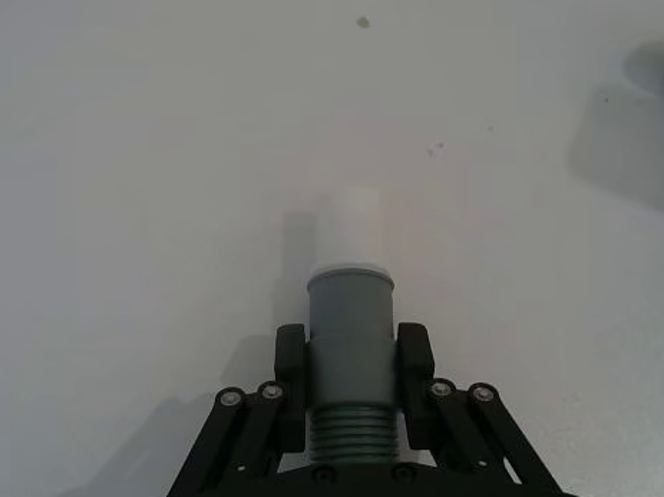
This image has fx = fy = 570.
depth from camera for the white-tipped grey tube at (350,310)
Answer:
16.6 centimetres, roughly.
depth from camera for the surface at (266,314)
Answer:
19.5 centimetres, roughly.
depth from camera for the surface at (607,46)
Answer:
29.0 centimetres, roughly.
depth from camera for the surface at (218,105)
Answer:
22.9 centimetres, roughly.
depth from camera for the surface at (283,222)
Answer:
21.2 centimetres, roughly.
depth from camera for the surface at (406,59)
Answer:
26.0 centimetres, roughly.
